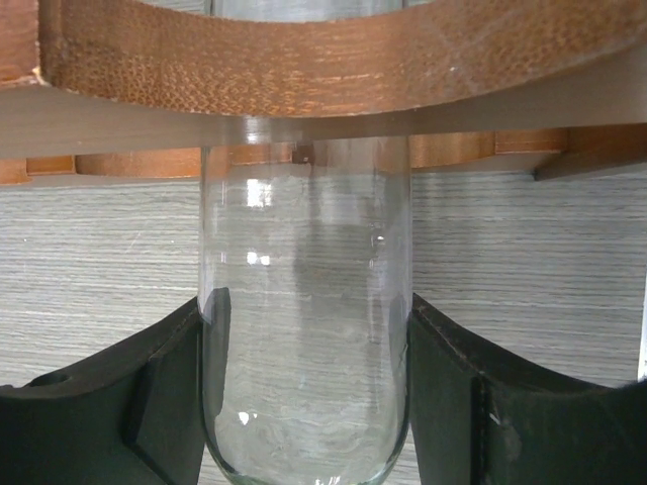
Query: What's the range from the camera to pixel (92, 269)?
Result: I'd say 23.3 centimeters.
Query: Ranking pixel (604, 102) and pixel (425, 257) by distance from the camera, which comes out farther?
Result: Pixel (425, 257) is further away.
Query: What's the distance to pixel (475, 146) from the camera position?
Result: The depth is 15.3 centimeters.
Query: distance pixel (475, 146) and pixel (604, 102)
Result: roughly 8.8 centimeters
